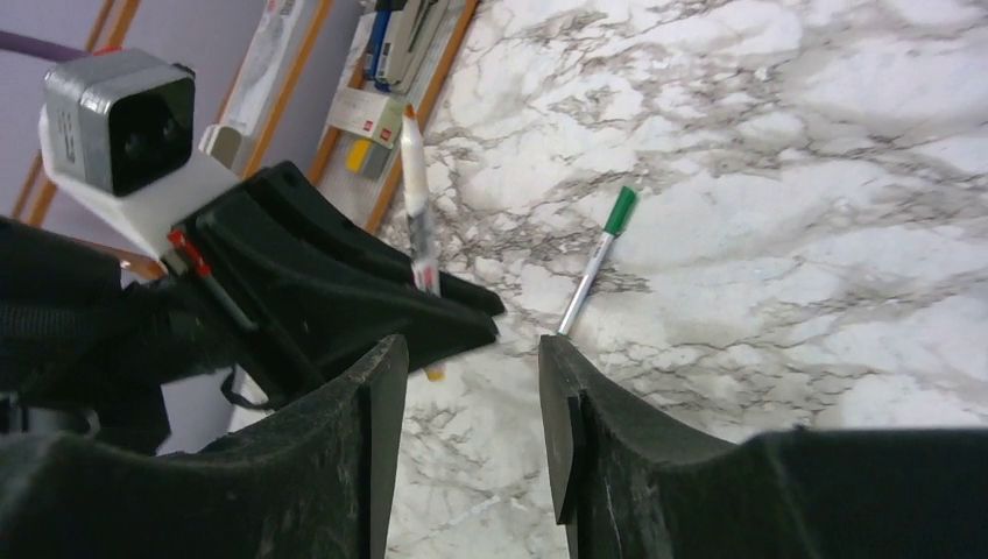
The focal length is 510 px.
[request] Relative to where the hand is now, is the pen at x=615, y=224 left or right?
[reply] right
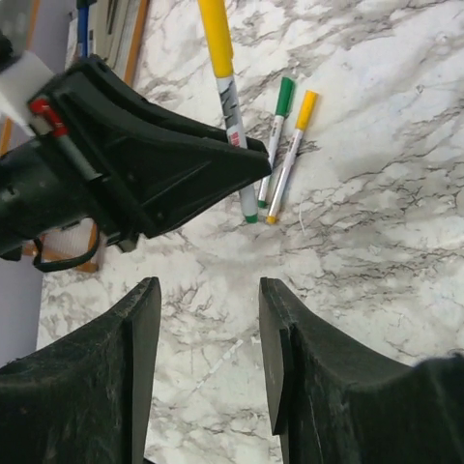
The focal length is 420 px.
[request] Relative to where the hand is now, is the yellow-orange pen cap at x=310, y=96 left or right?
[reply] right
